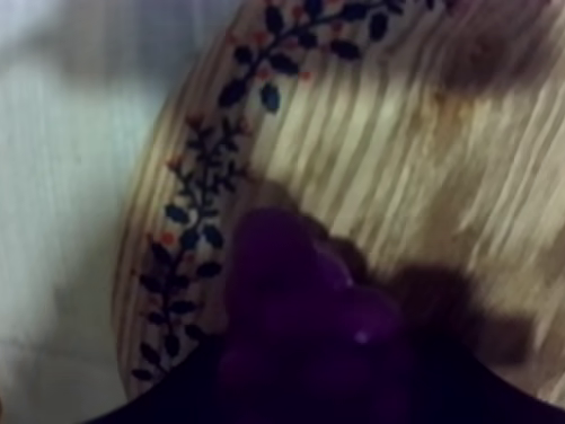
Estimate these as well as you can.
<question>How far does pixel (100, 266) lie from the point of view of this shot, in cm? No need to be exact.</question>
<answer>about 15 cm</answer>
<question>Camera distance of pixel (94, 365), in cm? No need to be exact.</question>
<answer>about 17 cm</answer>
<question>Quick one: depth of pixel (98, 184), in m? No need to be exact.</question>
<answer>about 0.14 m</answer>
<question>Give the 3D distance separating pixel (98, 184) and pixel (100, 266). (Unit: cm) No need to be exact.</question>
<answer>about 3 cm</answer>
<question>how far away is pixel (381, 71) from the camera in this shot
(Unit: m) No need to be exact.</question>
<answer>about 0.11 m</answer>
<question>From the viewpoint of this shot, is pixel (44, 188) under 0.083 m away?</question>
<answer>no</answer>
